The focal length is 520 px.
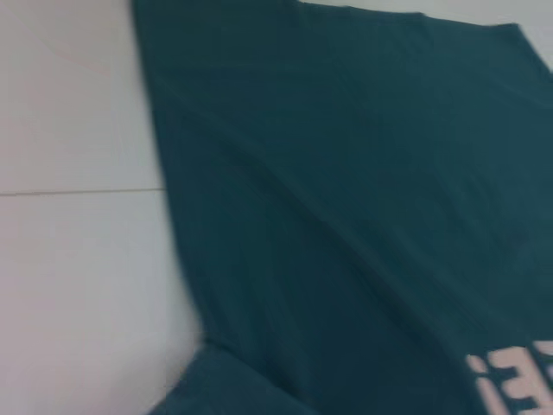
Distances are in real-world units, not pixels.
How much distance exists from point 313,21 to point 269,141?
9.18 inches

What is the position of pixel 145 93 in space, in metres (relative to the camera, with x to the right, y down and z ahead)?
(-0.105, -0.099, 0.445)

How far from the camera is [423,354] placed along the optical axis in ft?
1.105

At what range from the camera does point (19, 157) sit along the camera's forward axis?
36.3 cm

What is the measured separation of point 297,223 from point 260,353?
0.361 ft

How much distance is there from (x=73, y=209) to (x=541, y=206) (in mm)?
399

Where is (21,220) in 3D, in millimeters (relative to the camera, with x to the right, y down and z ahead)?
(-155, 6, 331)

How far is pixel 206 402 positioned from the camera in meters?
0.286

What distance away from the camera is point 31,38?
45.2 centimetres

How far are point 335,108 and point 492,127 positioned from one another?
7.02 inches

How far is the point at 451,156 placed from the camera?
501 mm

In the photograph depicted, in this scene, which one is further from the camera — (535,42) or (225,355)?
(535,42)

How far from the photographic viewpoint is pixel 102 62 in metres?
0.456

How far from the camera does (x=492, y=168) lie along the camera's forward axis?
1.654 ft

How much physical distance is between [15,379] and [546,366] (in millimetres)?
330

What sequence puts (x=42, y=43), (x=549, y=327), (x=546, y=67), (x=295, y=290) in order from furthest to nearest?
(x=546, y=67), (x=42, y=43), (x=549, y=327), (x=295, y=290)

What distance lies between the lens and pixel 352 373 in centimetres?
31.3

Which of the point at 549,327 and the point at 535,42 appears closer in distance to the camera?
the point at 549,327

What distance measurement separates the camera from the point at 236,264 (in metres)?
0.346

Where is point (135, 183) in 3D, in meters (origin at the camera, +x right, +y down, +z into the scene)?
(-0.096, -0.020, 0.376)

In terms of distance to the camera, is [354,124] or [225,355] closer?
[225,355]

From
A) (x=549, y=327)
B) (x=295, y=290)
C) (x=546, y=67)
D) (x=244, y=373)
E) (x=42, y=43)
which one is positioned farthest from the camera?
(x=546, y=67)

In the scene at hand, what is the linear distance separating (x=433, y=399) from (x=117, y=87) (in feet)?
1.096
